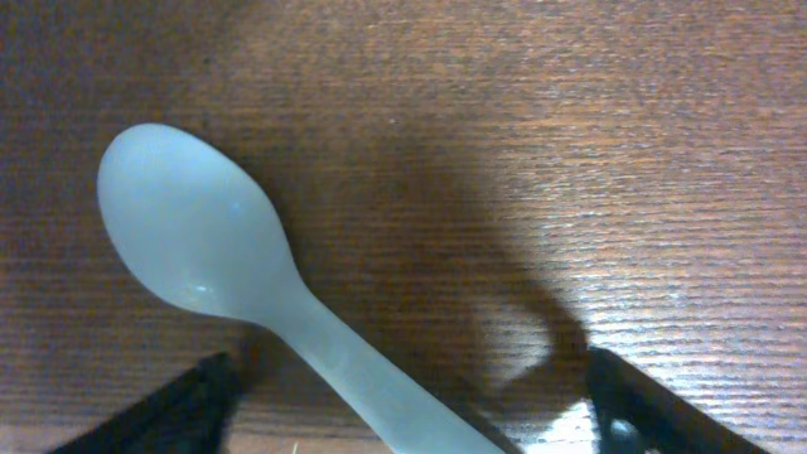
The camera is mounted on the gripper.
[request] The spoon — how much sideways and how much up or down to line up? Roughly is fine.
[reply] left: 2 inches / up: 1 inch
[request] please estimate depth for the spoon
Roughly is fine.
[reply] 4 inches
